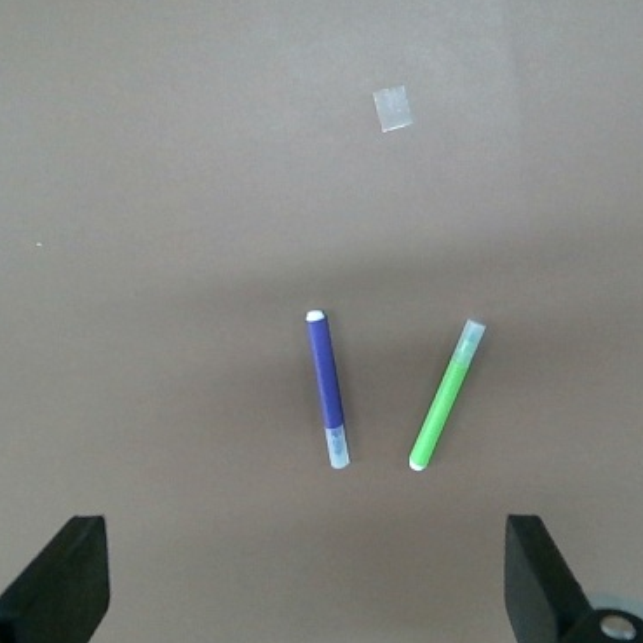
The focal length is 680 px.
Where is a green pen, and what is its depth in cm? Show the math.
Location: (471, 337)
Edge pixels: (414, 469), (477, 322)
Span in pixels = sqrt((477 - 414)^2 + (469 - 322)^2) = 160 px
Real span: about 13.3 cm
Depth = focal length * real span / span in pixels = 680 * 13.3 / 160 = 56.5 cm
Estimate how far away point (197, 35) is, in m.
0.51
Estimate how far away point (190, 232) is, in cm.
53.8
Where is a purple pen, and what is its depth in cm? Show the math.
Location: (316, 319)
Edge pixels: (315, 310), (342, 468)
Span in pixels = sqrt((342 - 315)^2 + (468 - 310)^2) = 160 px
Real span: about 13.7 cm
Depth = focal length * real span / span in pixels = 680 * 13.7 / 160 = 58.2 cm
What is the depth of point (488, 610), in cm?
58.4
